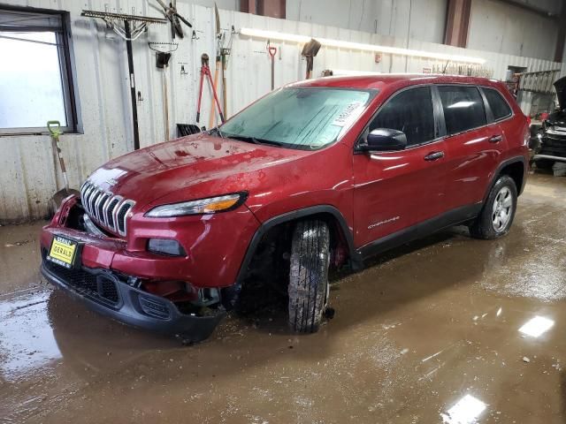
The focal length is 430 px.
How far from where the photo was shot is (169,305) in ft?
7.03

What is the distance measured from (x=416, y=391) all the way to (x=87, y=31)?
4.86m

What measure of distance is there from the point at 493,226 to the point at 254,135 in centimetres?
270

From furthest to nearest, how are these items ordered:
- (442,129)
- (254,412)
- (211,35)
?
1. (211,35)
2. (442,129)
3. (254,412)

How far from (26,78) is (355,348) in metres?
4.63

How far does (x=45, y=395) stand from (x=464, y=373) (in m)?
2.21

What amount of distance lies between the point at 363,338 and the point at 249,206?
114 centimetres

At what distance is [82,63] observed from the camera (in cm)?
480

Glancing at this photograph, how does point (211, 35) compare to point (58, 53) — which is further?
point (211, 35)

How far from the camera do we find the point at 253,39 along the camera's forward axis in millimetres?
6234

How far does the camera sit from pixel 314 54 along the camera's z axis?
668 cm

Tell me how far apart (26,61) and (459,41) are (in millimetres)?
10634

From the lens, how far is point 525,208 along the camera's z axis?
5.72 metres

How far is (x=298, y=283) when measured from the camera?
252 centimetres

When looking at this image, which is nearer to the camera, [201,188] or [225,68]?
[201,188]

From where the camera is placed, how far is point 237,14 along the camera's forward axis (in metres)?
6.01

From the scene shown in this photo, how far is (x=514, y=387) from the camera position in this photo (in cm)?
224

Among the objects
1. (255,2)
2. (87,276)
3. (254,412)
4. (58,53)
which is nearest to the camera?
(254,412)

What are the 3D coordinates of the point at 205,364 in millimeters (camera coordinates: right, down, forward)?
(-434, 856, 2389)

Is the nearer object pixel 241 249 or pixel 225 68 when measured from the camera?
pixel 241 249

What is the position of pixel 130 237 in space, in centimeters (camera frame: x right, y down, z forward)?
(-79, 13, 220)

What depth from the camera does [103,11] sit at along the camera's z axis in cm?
477

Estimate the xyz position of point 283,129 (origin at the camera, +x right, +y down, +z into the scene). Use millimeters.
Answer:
(3, -591, 3039)
